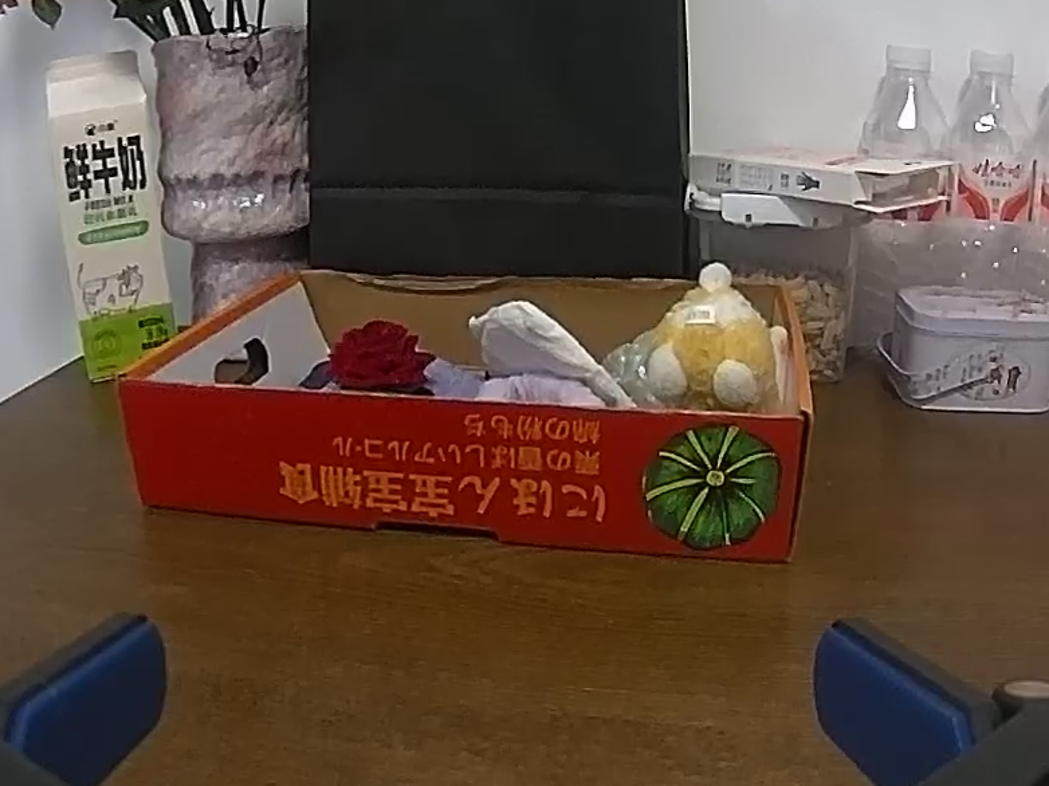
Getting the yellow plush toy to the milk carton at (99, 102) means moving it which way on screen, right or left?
Left

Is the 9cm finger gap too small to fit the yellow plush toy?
Nope

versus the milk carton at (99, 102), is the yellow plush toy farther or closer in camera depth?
Closer

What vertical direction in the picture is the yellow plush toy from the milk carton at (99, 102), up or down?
Down

